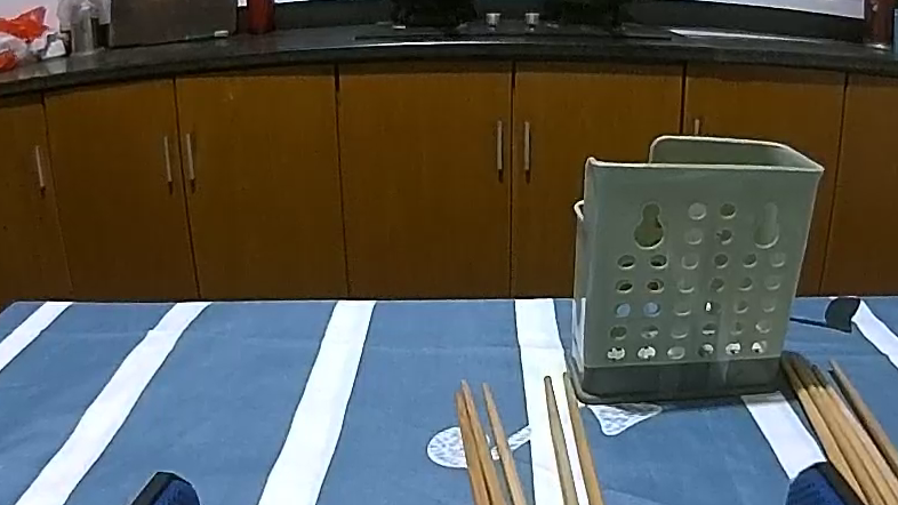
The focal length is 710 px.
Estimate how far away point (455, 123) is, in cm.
148.9
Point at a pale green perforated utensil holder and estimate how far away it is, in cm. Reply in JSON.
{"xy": [686, 267], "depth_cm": 37.2}
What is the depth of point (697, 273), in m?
0.374
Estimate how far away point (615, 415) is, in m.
0.391
